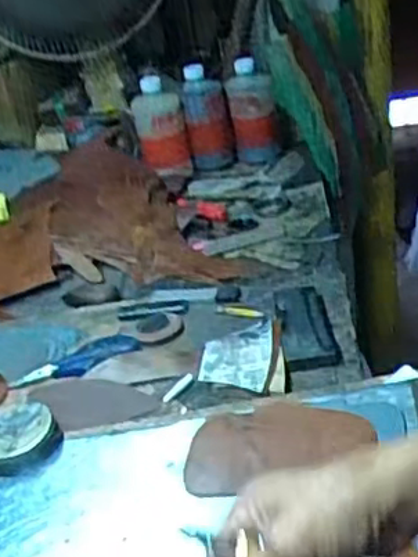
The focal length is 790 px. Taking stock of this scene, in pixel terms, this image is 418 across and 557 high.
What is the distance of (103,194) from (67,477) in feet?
1.882

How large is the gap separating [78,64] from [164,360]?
2.436ft

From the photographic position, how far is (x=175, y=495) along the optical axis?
2.163 feet

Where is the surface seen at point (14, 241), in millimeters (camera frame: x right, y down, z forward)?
(-267, -45, 1172)

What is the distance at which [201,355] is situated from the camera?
2.767 feet

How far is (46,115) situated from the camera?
140.7 centimetres

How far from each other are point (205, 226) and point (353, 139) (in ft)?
1.144

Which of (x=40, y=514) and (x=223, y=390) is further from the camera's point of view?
(x=223, y=390)

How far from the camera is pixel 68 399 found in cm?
85.0

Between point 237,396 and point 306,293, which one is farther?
point 306,293

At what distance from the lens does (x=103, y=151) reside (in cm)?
129.7

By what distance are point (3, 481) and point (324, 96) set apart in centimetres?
79.9

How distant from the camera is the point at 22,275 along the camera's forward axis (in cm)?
109.6

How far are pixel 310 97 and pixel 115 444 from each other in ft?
2.241

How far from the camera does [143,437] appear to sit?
72.1cm

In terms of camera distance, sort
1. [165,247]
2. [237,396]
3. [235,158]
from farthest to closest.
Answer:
[235,158] → [165,247] → [237,396]

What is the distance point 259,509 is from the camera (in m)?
0.405

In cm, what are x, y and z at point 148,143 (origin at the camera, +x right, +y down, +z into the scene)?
(-8.9, -20.3, 130.3)

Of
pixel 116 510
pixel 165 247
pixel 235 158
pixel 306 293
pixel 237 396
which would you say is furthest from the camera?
pixel 235 158

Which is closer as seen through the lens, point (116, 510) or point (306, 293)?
point (116, 510)

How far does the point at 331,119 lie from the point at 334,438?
2.337 feet

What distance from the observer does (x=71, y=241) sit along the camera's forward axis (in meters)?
1.142

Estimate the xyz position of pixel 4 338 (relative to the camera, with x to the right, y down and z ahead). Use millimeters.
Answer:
(-240, 76, 978)
